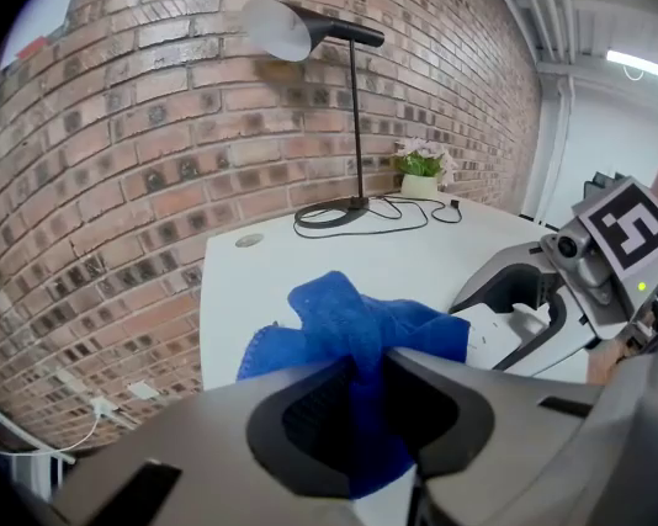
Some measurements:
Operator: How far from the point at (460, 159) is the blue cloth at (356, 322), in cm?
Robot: roughly 105.9 cm
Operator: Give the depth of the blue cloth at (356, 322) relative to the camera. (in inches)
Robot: 3.4 in, roughly.
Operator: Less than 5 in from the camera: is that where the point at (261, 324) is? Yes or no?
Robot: No.
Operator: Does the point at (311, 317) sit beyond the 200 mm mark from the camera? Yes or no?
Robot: No.
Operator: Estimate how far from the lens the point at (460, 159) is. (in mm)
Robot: Somewhere near 719 mm.
